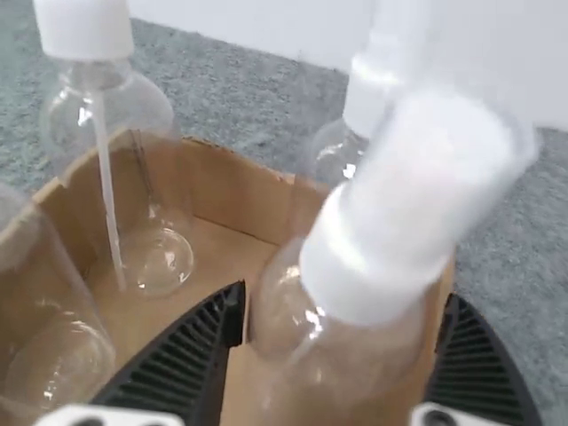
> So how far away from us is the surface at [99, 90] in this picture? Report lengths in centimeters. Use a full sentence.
In this image, the depth of the surface at [99, 90] is roughly 14cm.
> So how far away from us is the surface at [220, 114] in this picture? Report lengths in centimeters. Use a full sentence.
In this image, the depth of the surface at [220, 114] is roughly 35cm.
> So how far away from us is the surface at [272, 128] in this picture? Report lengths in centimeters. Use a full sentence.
In this image, the depth of the surface at [272, 128] is roughly 35cm.
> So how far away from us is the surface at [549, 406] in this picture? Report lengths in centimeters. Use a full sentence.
In this image, the depth of the surface at [549, 406] is roughly 19cm.
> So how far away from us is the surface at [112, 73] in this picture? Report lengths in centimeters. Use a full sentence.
In this image, the depth of the surface at [112, 73] is roughly 14cm.
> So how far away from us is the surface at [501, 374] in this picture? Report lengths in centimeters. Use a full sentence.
In this image, the depth of the surface at [501, 374] is roughly 9cm.
